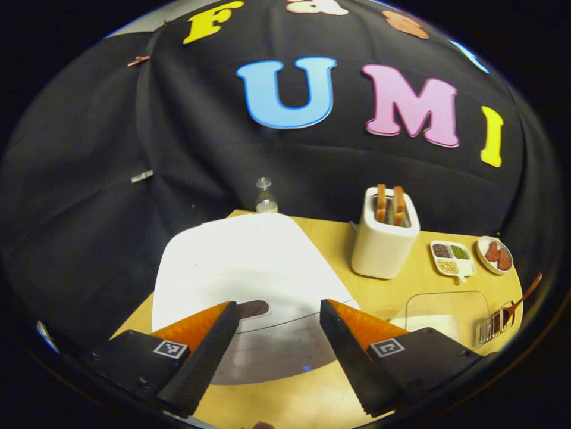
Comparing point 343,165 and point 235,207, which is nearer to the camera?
point 343,165

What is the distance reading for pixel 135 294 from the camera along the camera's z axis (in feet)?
1.993

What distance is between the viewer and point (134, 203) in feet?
2.026

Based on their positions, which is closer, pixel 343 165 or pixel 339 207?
pixel 343 165

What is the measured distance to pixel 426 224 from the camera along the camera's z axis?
569 millimetres

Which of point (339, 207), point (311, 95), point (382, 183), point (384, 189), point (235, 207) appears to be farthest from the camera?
point (235, 207)

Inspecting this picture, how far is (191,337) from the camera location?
0.258 feet

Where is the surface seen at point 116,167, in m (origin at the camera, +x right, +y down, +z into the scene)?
(-0.665, -0.221, 0.505)

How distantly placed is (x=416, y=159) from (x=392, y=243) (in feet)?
1.226

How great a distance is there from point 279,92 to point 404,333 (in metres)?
0.666

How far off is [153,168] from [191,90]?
1.336 feet

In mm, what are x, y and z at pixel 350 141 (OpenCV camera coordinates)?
(203, -255, 524)

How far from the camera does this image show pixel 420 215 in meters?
0.563

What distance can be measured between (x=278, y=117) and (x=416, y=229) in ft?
1.712

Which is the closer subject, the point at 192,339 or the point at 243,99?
the point at 192,339

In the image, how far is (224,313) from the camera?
11.8 cm

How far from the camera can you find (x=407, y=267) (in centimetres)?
41.4

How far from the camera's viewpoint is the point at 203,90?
1.651 ft

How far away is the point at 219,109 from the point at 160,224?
0.631 metres

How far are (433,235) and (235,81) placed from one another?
2.952 ft

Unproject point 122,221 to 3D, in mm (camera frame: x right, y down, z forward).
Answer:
(-665, 28, 565)

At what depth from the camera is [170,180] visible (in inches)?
27.70

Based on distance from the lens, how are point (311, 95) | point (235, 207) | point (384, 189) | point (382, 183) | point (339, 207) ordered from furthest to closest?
point (235, 207)
point (339, 207)
point (382, 183)
point (311, 95)
point (384, 189)
